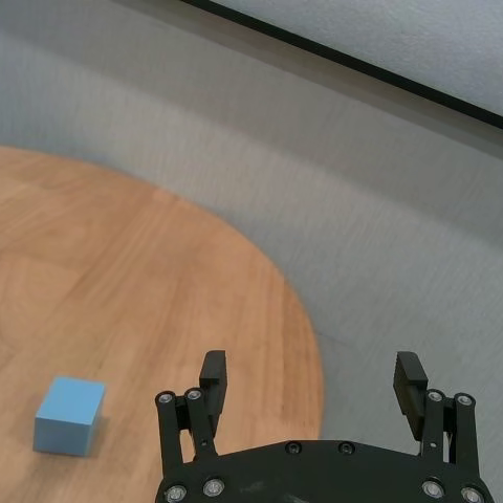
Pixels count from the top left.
the resting block width across (centimeters) ... 3.2
the resting block depth from viewpoint (centimeters) ... 23.2
